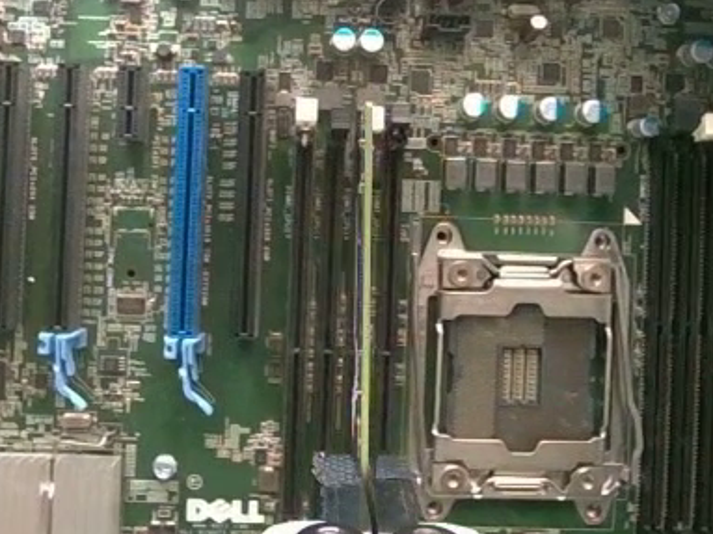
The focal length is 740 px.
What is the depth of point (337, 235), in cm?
25.4
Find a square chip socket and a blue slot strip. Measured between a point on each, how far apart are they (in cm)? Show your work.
Square chip socket: pixel (524, 410), depth ≈ 25.5 cm
Blue slot strip: pixel (185, 345), depth ≈ 24.2 cm
Offset across the image ≈ 11.8 cm
Depth offset = 25.5 - 24.2 = 1.3 cm
Distance = sqrt(offset across the image^2 + depth offset^2) = sqrt(11.8^2 + 1.3^2) = 11.9 cm
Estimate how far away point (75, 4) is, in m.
0.256
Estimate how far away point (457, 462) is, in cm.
25.3
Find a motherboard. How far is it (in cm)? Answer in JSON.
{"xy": [218, 226], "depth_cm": 25.6}
